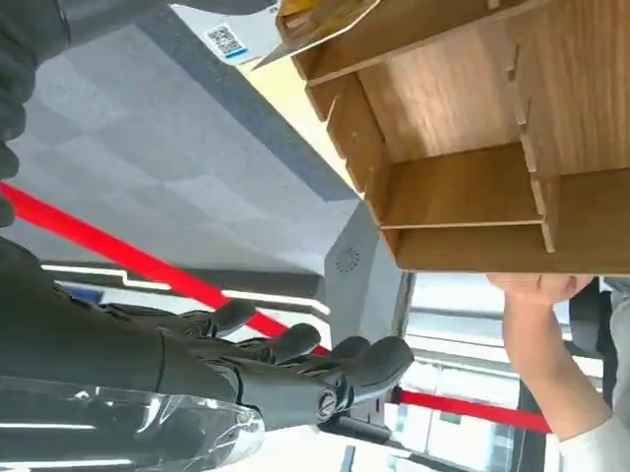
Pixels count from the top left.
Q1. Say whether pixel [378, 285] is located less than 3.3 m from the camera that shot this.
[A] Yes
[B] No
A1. A

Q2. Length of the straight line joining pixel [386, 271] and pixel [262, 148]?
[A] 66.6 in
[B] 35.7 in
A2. B

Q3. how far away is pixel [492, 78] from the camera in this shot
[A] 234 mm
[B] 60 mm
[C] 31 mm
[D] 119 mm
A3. A

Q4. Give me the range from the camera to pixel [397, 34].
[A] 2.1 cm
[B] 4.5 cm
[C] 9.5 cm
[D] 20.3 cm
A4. D

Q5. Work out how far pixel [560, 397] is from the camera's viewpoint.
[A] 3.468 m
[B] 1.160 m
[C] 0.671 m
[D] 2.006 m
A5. C

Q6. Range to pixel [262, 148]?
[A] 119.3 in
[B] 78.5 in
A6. B

